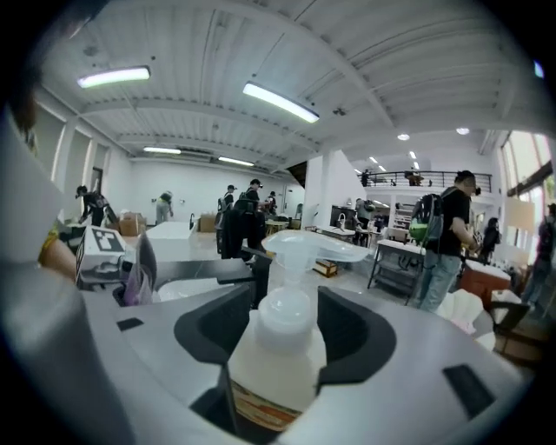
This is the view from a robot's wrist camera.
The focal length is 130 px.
Q: What's the z-distance of pixel [368, 132] from the camera in m? Just the number.
A: 2.01
Q: What distance is pixel [182, 156] from the camera at in m? Just the number.
A: 3.81
Q: Depth-wise, which is further back, pixel [274, 275] or pixel [286, 188]?
A: pixel [286, 188]
Q: Tell me how far into the scene pixel [359, 224] sits, measured from the camera. Answer in m. Just the number.
A: 3.30
